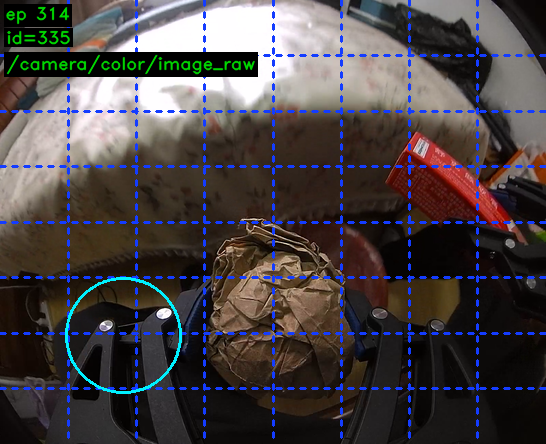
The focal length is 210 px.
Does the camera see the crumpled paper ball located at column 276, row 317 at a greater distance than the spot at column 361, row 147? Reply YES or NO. NO
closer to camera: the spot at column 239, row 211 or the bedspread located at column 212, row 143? The bedspread located at column 212, row 143
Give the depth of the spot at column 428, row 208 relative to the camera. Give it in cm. 10.4 cm
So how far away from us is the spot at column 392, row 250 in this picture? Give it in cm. 52.2 cm
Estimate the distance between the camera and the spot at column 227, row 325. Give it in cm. 6.1 cm
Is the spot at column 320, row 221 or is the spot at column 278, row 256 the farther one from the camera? The spot at column 320, row 221
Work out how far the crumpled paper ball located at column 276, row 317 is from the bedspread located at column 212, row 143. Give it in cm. 18.2 cm
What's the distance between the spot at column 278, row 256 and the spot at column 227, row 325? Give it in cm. 3.2 cm
